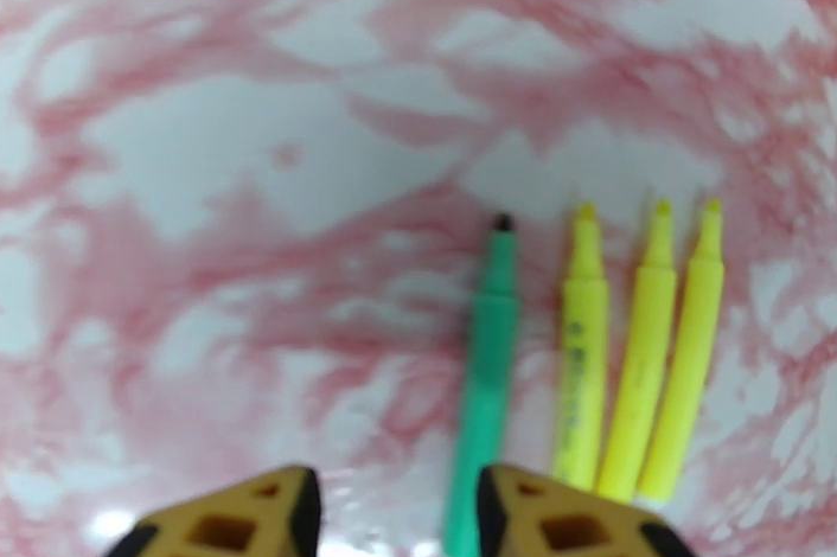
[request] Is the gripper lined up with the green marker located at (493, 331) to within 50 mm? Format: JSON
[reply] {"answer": true}
